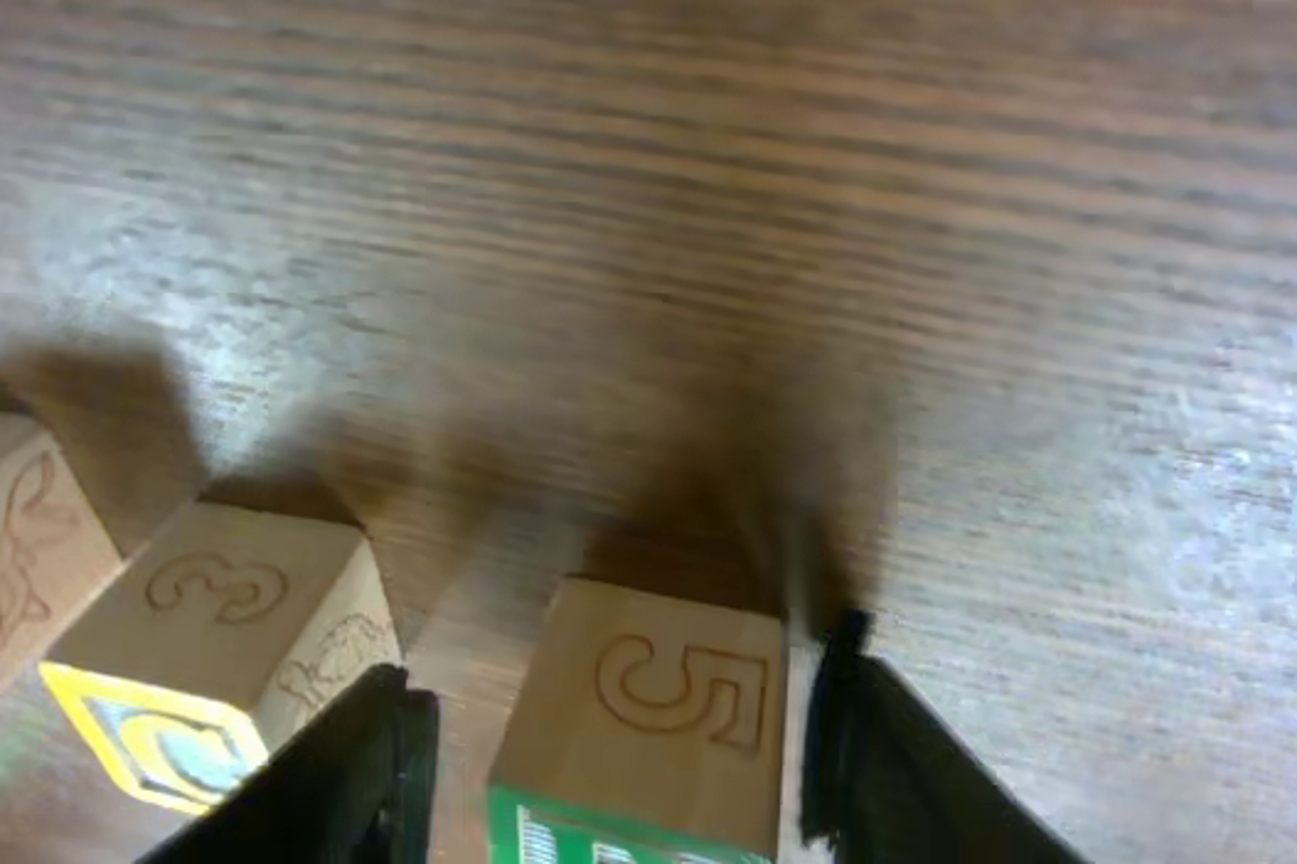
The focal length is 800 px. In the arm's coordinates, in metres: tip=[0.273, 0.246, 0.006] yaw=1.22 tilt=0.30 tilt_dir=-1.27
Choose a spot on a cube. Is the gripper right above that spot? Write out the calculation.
Cube: at (636, 774)
Where the gripper would land: (574, 711)
Gap right in the image ≈ 0.009 m
Gap up in the image ≈ 0.008 m (measured in the arm's xy plane; from this camera angle, the point appears below the landing spot)
Image right, in the arm's axes = (cos(yaw), sin(yaw)) = (cos(1.22), sin(1.22)) = (0.344, 0.939)
Image up, in the arm's axes = (-sin(yaw), cos(yaw)) = (-0.939, 0.344)
Move = gap right × image right + gap up × image up = 0.009 × (0.344, 0.939) + 0.008 × (-0.939, 0.344) = (-0.004, 0.011) m
Target = tip + move = (0.273, 0.246) + (-0.004, 0.011) = (0.269, 0.257) m
Length of the move = √((-0.004)² + 0.011²) = 0.012 m
Lined up (within 0.02 m)? 0.012 < 0.02, so yes
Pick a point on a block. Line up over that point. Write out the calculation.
Block: at (235, 628)
Where the gripper would land: (574, 711)
Gap right in the image ≈ -0.041 m
Gap up in the image ≈ 0.007 m
Image right, in the arm's axes = (cos(yaw), sin(yaw)) = (cos(1.22), sin(1.22)) = (0.344, 0.939)
Image up, in the arm's axes = (-sin(yaw), cos(yaw)) = (-0.939, 0.344)
Move = gap right × image right + gap up × image up = -0.041 × (0.344, 0.939) + 0.007 × (-0.939, 0.344) = (-0.021, -0.036) m
Target = tip + move = (0.273, 0.246) + (-0.021, -0.036) = (0.252, 0.210) m
Length of the move = √((-0.021)² + (-0.036)²) = 0.042 m
Lined up before the move (within 0.02 m)? 0.042 ≥ 0.02, so no
